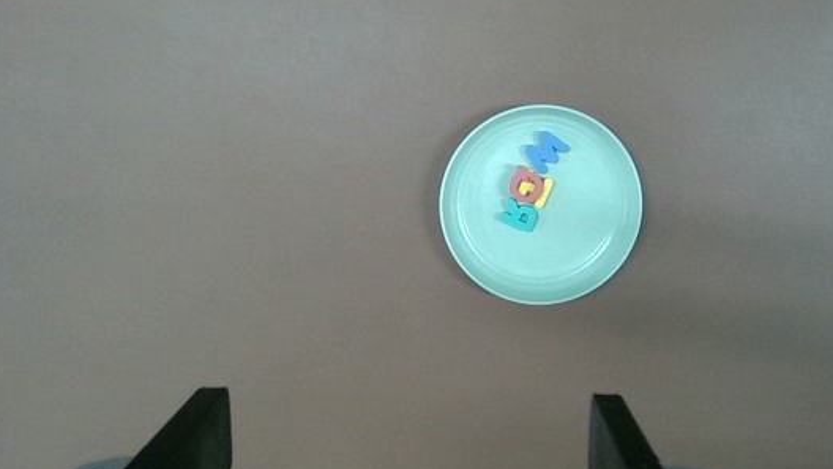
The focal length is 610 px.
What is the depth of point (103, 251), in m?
0.66
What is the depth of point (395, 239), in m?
0.64
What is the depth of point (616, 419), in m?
0.13
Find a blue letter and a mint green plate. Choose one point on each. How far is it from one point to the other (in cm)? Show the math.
Blue letter: pixel (551, 146), depth: about 61.3 cm
Mint green plate: pixel (582, 234), depth: about 62.2 cm
Offset in the image plane: about 9.5 cm
Depth offset = 62.2 - 61.3 = 0.9 cm
Distance = sqrt(offset in the image plane^2 + depth offset^2) = sqrt(9.5^2 + 0.9^2) = 9.5 cm
